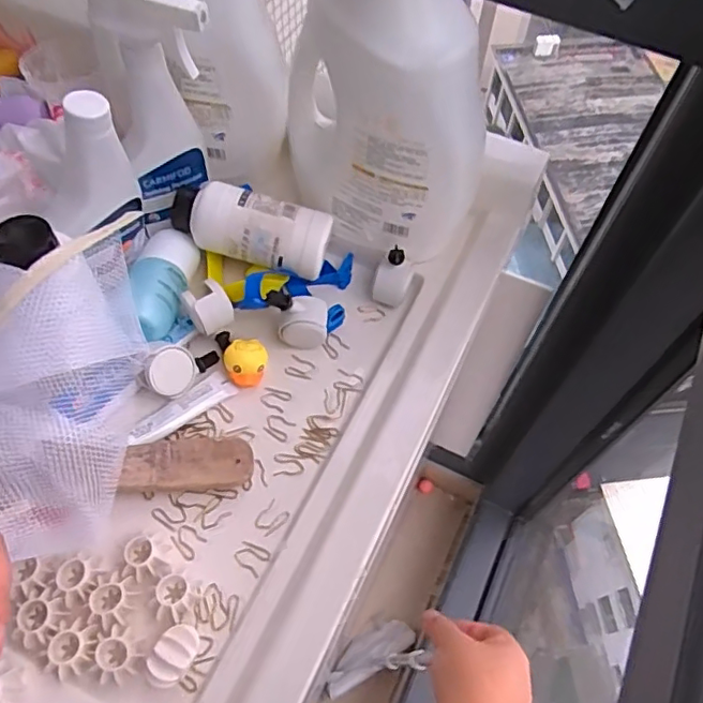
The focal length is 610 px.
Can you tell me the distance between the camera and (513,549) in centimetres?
117.3

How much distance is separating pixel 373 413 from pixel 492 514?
0.821 m

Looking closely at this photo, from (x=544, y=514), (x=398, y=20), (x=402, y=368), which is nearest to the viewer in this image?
(x=398, y=20)

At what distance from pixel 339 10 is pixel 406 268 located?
211 mm

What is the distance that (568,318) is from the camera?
0.722 m

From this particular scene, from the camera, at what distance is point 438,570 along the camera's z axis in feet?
4.319

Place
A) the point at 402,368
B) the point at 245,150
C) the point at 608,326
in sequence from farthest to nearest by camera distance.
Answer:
the point at 608,326 > the point at 245,150 > the point at 402,368

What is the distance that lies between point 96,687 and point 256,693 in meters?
0.103

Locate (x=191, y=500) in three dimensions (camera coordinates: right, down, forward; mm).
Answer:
(-119, 112, 460)

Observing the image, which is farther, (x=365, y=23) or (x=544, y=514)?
(x=544, y=514)

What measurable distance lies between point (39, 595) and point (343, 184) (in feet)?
1.236

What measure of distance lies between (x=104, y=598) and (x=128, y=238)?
287mm

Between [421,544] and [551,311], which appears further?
[421,544]

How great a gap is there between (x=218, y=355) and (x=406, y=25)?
29.1cm

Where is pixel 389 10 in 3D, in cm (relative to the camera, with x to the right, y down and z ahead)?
(2.5, -22.1, 39.1)

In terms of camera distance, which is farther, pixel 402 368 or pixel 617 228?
pixel 617 228

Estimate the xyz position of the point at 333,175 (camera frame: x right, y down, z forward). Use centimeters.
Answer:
(-1.5, -15.3, 52.8)

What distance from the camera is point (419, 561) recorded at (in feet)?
4.416

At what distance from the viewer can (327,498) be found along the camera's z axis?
459mm

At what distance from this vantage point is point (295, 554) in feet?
1.435

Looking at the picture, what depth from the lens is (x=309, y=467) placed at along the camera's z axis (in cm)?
48.1

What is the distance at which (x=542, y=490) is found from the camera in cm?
103.6

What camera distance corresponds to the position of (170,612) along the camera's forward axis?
0.416 meters
